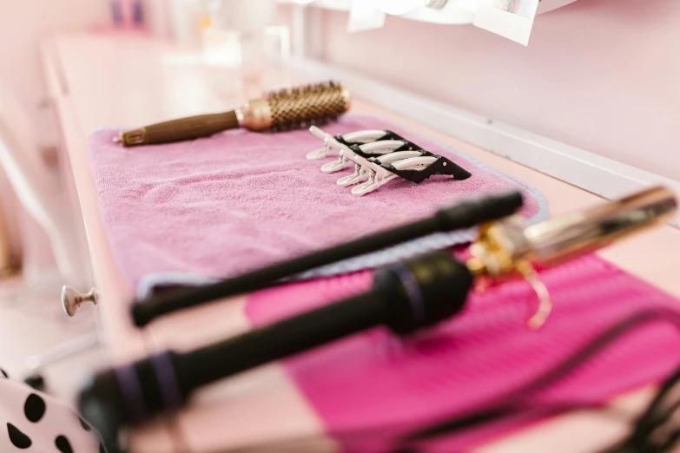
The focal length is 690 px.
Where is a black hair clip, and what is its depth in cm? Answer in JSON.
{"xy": [395, 169], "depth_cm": 53.6}
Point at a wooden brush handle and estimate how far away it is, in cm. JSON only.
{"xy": [181, 129], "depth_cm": 65.2}
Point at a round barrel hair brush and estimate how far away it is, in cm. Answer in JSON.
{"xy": [253, 114], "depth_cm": 68.1}
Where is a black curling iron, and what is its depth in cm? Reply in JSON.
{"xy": [370, 309], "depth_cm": 35.7}
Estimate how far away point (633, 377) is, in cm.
36.6
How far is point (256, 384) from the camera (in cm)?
36.2
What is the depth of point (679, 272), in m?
0.46
